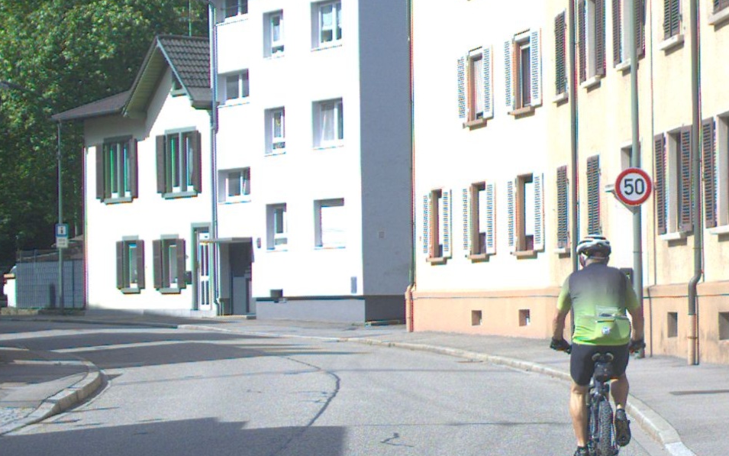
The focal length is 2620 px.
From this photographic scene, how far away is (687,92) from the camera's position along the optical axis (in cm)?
3954

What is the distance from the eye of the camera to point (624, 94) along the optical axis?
148 feet

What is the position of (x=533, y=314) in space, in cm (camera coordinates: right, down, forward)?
(347, 176, 5363)

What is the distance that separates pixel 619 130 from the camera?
1799 inches

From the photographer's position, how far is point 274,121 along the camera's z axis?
257 feet

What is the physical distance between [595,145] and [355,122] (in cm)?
2652

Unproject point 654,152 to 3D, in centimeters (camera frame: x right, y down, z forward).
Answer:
(479, -125, 4310)

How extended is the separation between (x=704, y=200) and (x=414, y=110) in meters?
34.1

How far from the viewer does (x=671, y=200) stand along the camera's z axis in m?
39.9

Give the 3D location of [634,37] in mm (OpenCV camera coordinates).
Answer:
(4572, -3203, 44204)

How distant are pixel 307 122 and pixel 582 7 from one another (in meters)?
27.9

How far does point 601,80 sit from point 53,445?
23181mm

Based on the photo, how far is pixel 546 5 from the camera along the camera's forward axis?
173ft

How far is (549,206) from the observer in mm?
53234

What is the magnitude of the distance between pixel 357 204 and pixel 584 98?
2574 cm

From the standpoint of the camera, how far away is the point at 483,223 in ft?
190

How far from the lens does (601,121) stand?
1865 inches
